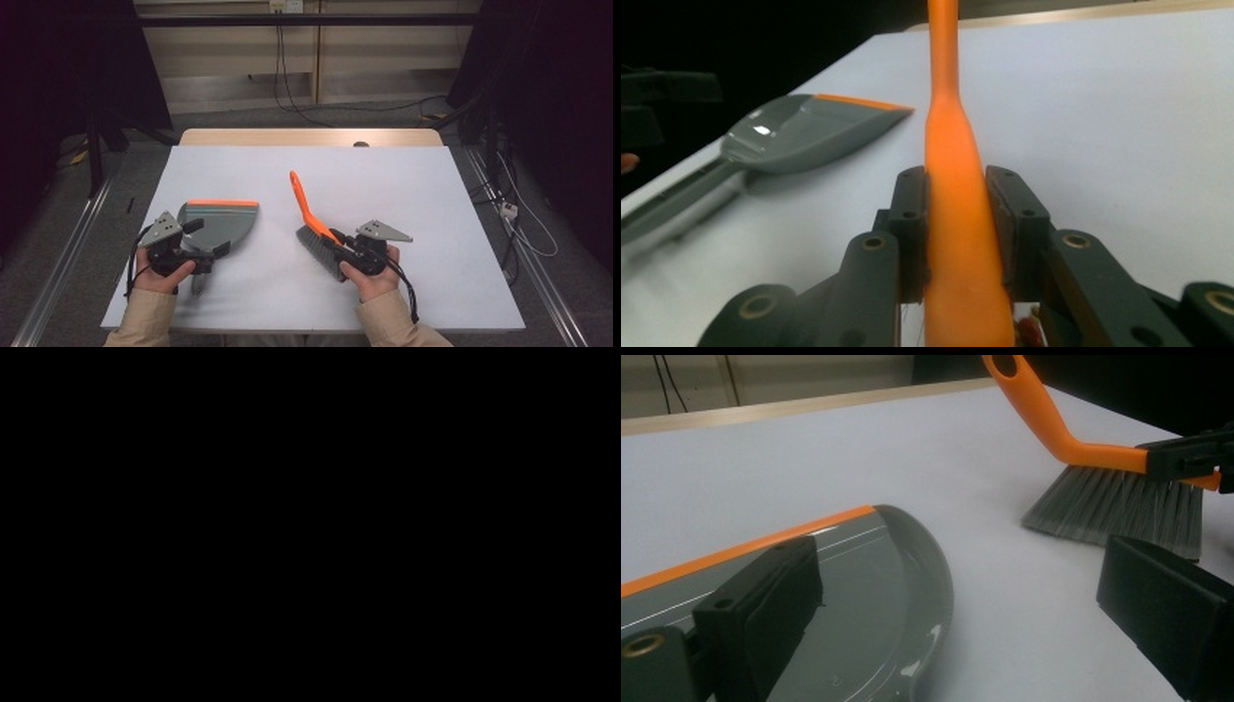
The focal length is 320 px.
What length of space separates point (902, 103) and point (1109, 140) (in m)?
0.201

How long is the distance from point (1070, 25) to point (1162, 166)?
0.791ft

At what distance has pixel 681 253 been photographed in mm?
250

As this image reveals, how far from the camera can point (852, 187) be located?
247mm

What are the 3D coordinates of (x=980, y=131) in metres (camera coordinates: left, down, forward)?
(-0.042, -0.032, 0.250)

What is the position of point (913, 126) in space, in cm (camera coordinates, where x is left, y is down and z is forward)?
(1.2, -4.2, 28.8)

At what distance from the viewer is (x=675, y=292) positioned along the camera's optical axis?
217 mm

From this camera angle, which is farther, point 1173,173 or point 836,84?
point 836,84

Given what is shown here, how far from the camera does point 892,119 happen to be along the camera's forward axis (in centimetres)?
29.1

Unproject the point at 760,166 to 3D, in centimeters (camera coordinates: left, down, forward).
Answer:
(14.3, -0.5, 26.9)

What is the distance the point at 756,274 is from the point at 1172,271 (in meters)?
0.231

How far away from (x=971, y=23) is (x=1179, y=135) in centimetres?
39.0

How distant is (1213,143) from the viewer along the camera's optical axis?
0.571 ft

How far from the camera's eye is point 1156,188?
6.44 inches

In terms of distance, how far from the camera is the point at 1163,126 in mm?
195

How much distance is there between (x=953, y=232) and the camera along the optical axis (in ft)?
0.280

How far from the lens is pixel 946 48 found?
141 mm

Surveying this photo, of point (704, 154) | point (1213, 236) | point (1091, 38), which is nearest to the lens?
point (1213, 236)

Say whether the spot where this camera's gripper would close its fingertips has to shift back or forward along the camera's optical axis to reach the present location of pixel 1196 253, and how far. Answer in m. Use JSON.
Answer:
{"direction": "forward", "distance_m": 0.021}

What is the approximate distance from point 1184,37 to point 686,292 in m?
0.432

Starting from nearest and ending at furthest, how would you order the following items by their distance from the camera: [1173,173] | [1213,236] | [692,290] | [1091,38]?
[1213,236]
[1173,173]
[692,290]
[1091,38]

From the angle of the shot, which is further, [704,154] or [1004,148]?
[704,154]

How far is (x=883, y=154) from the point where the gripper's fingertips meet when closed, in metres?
0.165

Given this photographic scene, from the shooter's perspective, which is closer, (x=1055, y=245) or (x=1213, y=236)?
(x=1055, y=245)

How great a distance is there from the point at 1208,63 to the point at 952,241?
263 mm

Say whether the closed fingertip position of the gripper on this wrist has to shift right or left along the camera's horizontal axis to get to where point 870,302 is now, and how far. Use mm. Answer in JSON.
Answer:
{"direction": "left", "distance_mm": 18}

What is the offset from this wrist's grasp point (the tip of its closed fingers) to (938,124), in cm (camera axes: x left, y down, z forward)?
(0.4, -2.5, 1.0)
